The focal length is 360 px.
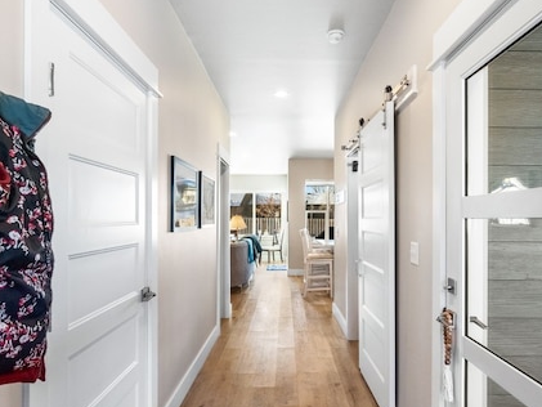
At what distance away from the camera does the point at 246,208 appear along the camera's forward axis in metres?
11.1

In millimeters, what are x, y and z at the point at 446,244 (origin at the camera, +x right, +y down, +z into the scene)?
(759, 178, 1530)

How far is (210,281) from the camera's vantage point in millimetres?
3538

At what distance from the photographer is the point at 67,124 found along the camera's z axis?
1.29m

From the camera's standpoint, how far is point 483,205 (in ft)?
4.19

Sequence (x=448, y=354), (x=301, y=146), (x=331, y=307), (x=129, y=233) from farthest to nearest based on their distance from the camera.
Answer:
(x=301, y=146) → (x=331, y=307) → (x=129, y=233) → (x=448, y=354)

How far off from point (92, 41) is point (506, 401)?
1.98 m

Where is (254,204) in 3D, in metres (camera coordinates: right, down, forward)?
(-0.48, 0.05, 11.06)

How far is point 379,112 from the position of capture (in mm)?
2489

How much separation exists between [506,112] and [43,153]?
59.2 inches

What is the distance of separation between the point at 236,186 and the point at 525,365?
398 inches

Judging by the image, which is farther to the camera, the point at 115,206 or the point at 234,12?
the point at 234,12

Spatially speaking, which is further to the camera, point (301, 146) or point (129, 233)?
point (301, 146)

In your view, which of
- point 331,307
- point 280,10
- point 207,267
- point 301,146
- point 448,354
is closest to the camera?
point 448,354

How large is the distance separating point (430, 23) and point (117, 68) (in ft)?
4.81

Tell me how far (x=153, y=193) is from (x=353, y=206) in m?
2.44

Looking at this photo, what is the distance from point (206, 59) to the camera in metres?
3.17

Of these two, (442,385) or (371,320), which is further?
(371,320)

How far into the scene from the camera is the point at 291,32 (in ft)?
8.87

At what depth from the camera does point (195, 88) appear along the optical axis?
9.89 feet

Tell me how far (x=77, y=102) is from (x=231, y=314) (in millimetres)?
3915

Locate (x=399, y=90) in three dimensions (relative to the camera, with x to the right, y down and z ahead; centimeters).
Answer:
(73, -63, 205)

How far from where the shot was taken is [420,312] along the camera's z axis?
181 centimetres
